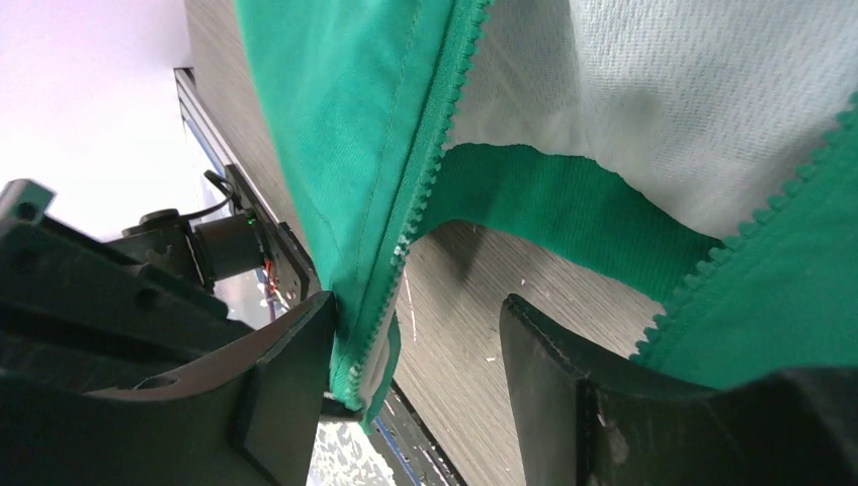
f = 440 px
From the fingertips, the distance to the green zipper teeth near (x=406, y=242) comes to 37 millimetres.
